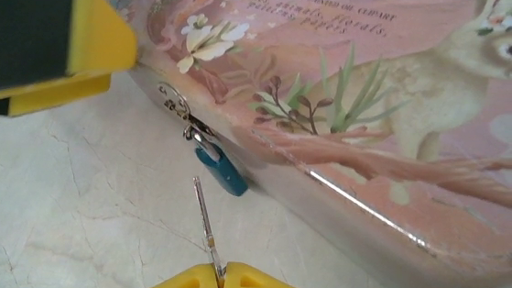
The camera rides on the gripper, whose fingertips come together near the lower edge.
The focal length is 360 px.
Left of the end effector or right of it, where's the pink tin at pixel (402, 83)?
Right.
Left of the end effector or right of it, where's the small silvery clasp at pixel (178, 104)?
Left.
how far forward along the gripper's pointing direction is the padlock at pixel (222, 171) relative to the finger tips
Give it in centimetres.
Approx. 8.3 cm.
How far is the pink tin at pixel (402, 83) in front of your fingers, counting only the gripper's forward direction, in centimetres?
Approx. 3.4 cm.
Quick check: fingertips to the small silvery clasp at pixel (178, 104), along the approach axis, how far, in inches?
Approx. 3.1 in.
